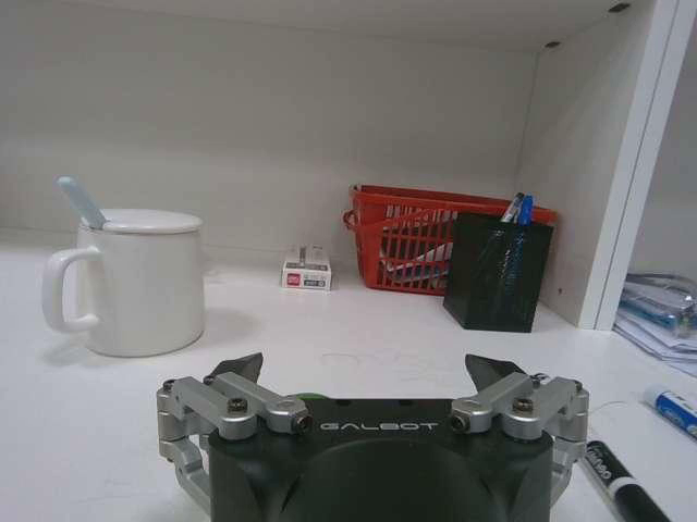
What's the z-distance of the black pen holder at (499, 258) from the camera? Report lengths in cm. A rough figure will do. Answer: ~40 centimetres
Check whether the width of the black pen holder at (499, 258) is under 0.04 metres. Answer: no
